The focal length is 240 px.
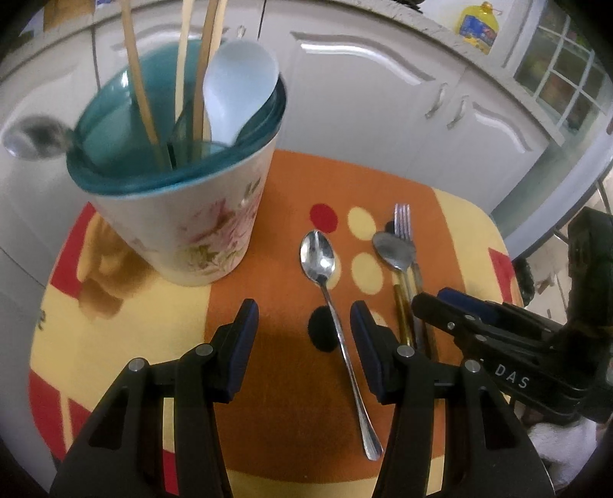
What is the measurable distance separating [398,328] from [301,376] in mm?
91

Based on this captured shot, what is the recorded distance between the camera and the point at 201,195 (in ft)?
0.269

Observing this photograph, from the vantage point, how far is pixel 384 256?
212 mm

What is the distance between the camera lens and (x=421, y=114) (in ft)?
1.457

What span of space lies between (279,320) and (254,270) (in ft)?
0.148

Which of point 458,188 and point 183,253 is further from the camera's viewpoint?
point 458,188

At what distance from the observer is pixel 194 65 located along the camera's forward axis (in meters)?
0.109

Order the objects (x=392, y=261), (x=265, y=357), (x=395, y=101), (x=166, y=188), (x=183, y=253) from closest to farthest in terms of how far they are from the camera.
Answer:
(x=166, y=188) < (x=183, y=253) < (x=265, y=357) < (x=392, y=261) < (x=395, y=101)

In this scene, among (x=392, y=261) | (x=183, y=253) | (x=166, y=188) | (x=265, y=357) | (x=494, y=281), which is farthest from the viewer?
(x=494, y=281)

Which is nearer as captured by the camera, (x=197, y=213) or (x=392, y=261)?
(x=197, y=213)

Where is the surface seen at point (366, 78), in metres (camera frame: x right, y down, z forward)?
(0.135, -0.366, 0.393)

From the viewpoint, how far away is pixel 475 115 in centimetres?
40.5

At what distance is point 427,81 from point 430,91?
0.027m

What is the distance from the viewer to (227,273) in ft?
0.573

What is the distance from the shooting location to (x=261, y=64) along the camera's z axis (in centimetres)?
9.8

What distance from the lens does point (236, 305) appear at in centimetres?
16.8

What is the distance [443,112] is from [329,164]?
1.351ft

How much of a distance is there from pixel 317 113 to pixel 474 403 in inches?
22.34

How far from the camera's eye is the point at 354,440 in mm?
127

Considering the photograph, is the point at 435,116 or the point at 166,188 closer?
the point at 166,188

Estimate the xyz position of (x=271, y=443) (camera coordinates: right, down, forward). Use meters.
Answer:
(-0.021, 0.130, 0.119)

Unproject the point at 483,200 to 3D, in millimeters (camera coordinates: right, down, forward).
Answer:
(653, -180, 656)

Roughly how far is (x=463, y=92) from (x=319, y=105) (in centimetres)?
35.9
